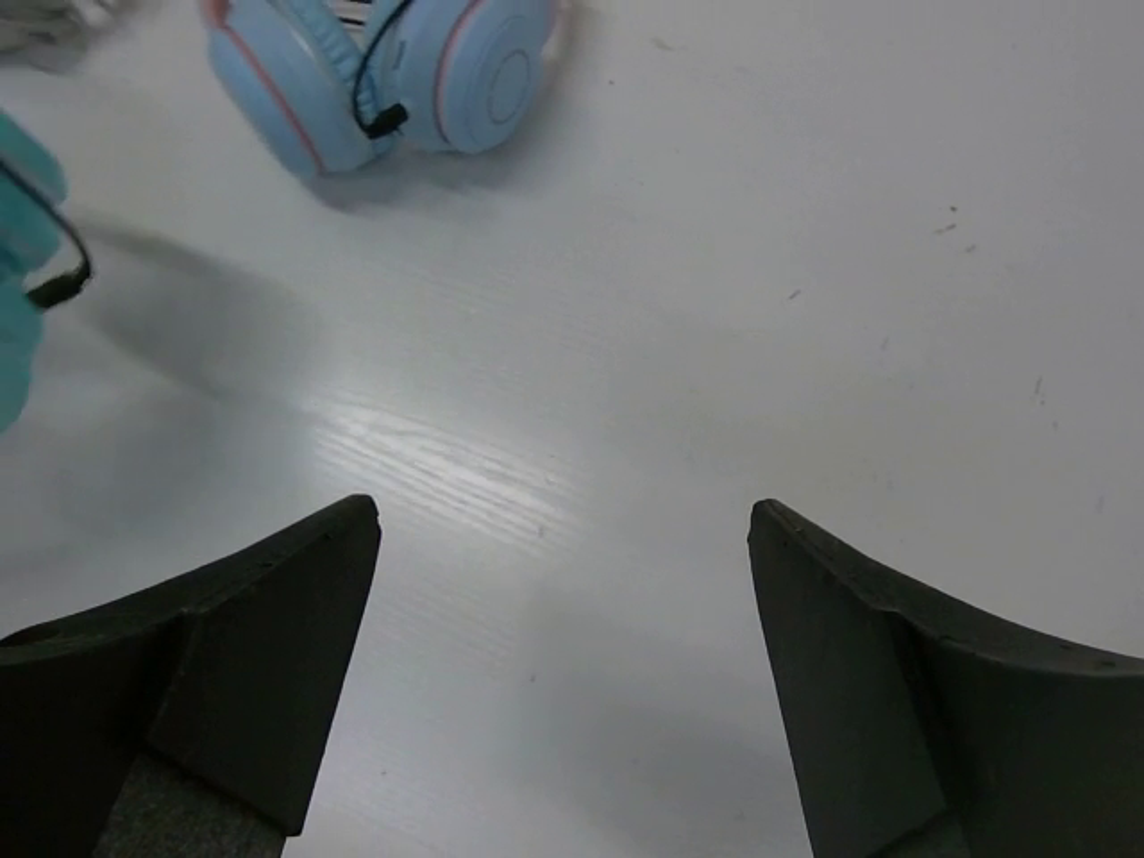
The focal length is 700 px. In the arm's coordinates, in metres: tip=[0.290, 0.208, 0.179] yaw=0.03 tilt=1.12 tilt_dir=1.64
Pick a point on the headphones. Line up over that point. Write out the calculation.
Headphones: at (447, 70)
Going straight down, the gripper lands at: (605, 559)
Gap right in the image ≈ -0.061 m
Gap up in the image ≈ 0.194 m
Image right, in the arm's axes = (cos(yaw), sin(yaw)) = (cos(0.03), sin(0.03)) = (1.000, 0.030)
Image up, in the arm's axes = (-sin(yaw), cos(yaw)) = (-0.030, 1.000)
Move = gap right * image right + gap up * image up = -0.061 * (1.000, 0.030) + 0.194 * (-0.030, 1.000) = (-0.067, 0.192) m
Goal = tip + move = (0.290, 0.208) + (-0.067, 0.192) = (0.223, 0.400) m
Distance to move = sqrt((-0.067)^2 + 0.192^2) = 0.203 m
Lined up before the move (within 0.02 m)? 0.203 >= 0.02, so no
